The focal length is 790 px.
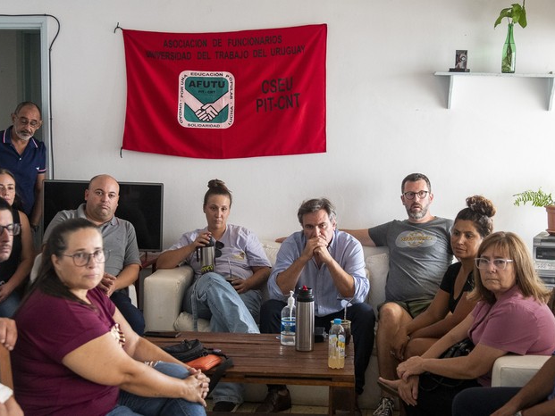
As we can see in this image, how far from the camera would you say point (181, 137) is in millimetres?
5190

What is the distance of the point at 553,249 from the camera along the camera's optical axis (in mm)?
4443

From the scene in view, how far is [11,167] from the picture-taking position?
16.5 ft

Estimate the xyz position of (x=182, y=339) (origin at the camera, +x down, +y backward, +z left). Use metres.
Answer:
(0.57, -3.40, 0.41)

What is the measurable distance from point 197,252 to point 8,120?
2.94 meters

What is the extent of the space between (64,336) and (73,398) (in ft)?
0.70

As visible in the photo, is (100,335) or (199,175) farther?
(199,175)

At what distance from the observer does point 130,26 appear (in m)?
5.21

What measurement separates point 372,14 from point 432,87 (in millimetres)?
598

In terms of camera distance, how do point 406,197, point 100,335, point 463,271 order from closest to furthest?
point 100,335 → point 463,271 → point 406,197

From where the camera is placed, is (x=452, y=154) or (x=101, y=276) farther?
(x=452, y=154)

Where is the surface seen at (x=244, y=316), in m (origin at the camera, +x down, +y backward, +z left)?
(0.56, -4.09, 0.17)

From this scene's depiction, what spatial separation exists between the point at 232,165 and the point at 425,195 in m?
1.30

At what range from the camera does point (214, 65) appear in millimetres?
5141

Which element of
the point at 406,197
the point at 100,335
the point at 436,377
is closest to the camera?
the point at 100,335

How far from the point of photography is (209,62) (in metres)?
5.14

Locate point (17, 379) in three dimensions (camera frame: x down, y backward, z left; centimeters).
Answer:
(52, -239, 79)

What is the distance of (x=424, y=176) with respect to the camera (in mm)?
4640

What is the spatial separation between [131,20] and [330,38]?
132 cm

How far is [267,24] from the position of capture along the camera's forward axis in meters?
5.08

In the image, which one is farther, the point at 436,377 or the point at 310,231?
the point at 310,231

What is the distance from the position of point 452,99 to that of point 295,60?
102 centimetres

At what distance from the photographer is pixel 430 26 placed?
4.91 metres
